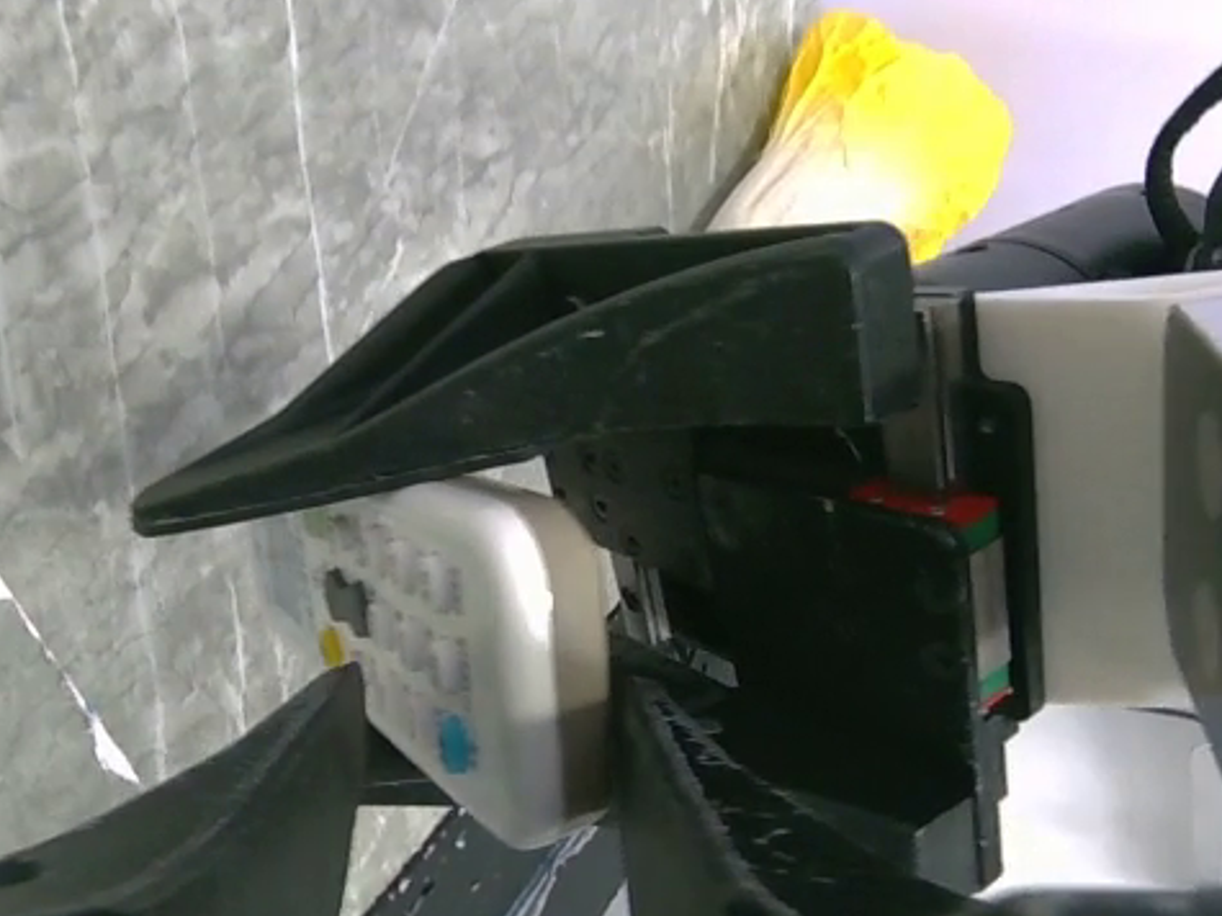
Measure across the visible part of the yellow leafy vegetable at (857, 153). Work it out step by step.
Real span ≈ 12.1 cm
Edges: (778, 114), (977, 212)
Span in pixels = √((977 − 778)² + (212 − 114)²) = 222 px
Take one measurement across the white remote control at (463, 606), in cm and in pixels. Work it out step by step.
Real span ≈ 5.5 cm
Edges: (375, 497), (606, 783)
Span in pixels = √((606 − 375)² + (783 − 497)²) = 368 px
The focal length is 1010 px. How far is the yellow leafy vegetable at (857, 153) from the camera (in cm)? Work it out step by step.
Depth = focal length × real span ÷ span in pixels = 1010 × 12.1 ÷ 222 = 55.0 cm
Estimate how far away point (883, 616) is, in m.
0.141
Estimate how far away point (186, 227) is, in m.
0.283
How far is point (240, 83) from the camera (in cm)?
29.4
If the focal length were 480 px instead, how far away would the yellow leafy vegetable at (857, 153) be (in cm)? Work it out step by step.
Depth = focal length × real span ÷ span in pixels = 480 × 12.1 ÷ 222 = 26.2 cm
